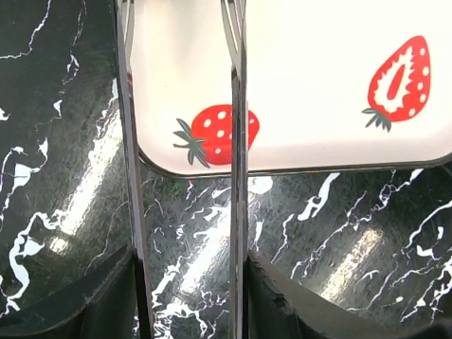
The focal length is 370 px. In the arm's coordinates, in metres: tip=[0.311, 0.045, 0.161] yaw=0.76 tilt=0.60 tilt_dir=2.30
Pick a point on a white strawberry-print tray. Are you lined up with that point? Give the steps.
White strawberry-print tray: at (370, 69)
Going straight down, the gripper lands at: (190, 183)
Offset right in the image ≈ 0.131 m
Offset up in the image ≈ 0.088 m
Image right, in the arm's axes = (cos(yaw), sin(yaw)) = (cos(0.76), sin(0.76)) = (0.725, 0.689)
Image up, in the arm's axes = (-sin(yaw), cos(yaw)) = (-0.689, 0.725)
Move = offset right × image right + offset up × image up = 0.131 × (0.725, 0.689) + 0.088 × (-0.689, 0.725) = (0.034, 0.154) m
New position = tip + move = (0.311, 0.045) + (0.034, 0.154) = (0.345, 0.199) m
Distance to move = √(0.034² + 0.154²) = 0.158 m
Lined up (within 0.02 m)? 0.158 ≥ 0.02, so no
